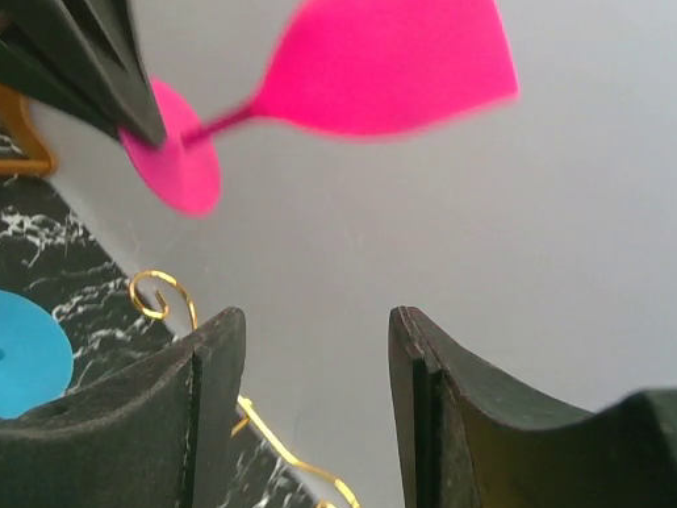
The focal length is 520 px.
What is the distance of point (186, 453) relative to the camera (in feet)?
0.313

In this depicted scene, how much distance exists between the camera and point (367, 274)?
666 millimetres

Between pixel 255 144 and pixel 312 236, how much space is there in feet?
0.460

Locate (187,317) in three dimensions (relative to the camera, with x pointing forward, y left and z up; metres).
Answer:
(0.753, 0.219, -0.093)

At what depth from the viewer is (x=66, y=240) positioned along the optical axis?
0.708 m

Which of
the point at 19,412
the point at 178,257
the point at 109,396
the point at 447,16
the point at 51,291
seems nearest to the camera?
the point at 109,396

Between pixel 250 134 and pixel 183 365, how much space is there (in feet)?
1.995

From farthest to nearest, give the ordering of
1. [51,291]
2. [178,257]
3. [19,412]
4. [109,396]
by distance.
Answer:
[178,257]
[51,291]
[19,412]
[109,396]

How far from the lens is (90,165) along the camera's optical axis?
754 mm

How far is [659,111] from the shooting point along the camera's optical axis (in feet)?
1.745

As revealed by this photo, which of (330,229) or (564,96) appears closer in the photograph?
(564,96)

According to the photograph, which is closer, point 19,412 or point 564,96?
point 19,412

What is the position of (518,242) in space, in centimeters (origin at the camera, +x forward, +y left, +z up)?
(60.4, -21.2, 1.3)

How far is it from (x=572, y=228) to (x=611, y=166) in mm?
78

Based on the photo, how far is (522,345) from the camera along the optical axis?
2.053 feet

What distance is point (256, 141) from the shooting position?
674 millimetres

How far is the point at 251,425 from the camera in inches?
28.91

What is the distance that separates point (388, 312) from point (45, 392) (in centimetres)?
45.7

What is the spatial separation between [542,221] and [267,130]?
356 millimetres

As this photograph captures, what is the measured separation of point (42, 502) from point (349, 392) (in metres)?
0.672

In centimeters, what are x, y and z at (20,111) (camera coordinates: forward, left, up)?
(75.5, 46.5, 20.8)

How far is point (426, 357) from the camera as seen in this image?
0.102 metres

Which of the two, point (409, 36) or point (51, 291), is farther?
point (51, 291)
